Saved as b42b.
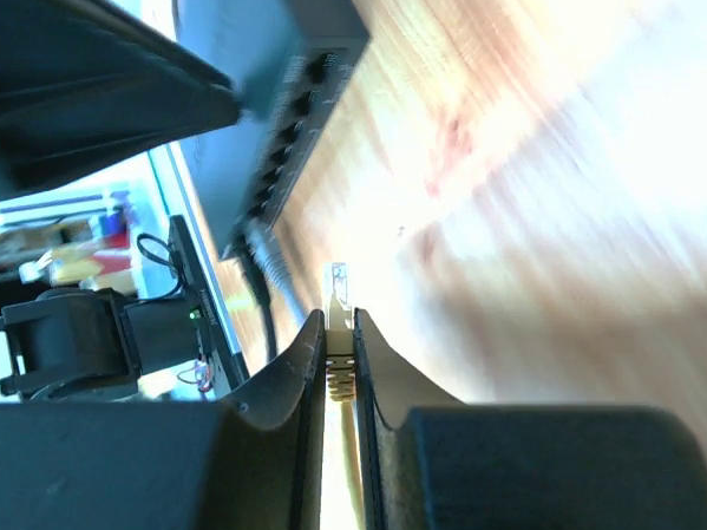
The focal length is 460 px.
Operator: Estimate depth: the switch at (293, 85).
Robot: 14.4 cm
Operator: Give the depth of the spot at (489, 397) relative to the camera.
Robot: 13.3 cm
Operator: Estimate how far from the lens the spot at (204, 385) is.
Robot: 43.3 cm
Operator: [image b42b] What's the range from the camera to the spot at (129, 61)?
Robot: 13.8 cm
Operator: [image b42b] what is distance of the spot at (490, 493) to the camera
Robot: 3.0 cm
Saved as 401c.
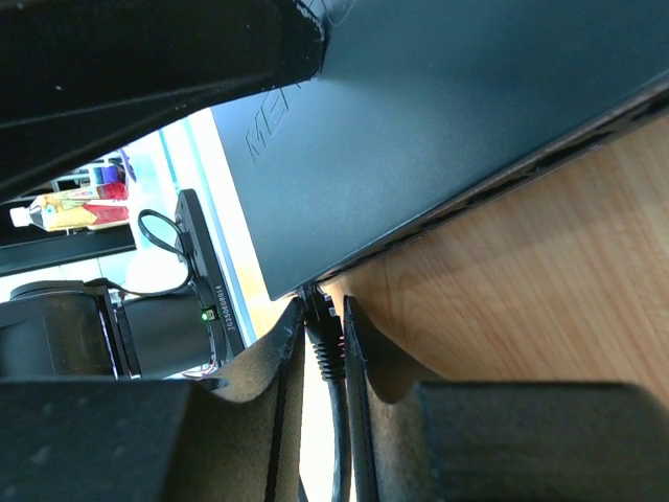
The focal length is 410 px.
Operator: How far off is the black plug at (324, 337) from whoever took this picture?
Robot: 13.8 cm
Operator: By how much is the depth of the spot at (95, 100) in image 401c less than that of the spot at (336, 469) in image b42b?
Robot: 17.3 cm
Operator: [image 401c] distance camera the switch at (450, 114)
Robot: 6.4 cm
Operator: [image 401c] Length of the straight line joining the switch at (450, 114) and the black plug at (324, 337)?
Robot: 9.2 cm
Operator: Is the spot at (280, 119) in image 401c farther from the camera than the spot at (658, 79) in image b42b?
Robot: Yes
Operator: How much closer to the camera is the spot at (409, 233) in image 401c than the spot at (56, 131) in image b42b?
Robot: 4.8 cm
